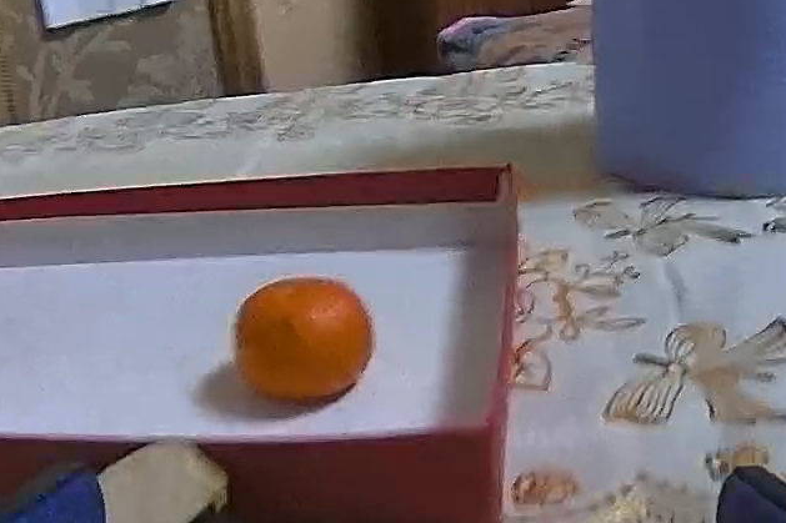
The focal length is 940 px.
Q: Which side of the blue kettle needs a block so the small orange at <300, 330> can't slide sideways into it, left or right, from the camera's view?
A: Left
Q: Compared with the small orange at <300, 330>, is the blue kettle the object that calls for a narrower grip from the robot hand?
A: No
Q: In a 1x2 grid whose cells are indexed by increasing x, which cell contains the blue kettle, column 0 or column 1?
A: Column 1
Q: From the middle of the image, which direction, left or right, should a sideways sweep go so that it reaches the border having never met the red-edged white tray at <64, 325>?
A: Right
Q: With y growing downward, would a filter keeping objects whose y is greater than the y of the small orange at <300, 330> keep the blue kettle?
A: No
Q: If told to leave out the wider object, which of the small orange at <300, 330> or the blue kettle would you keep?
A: The small orange
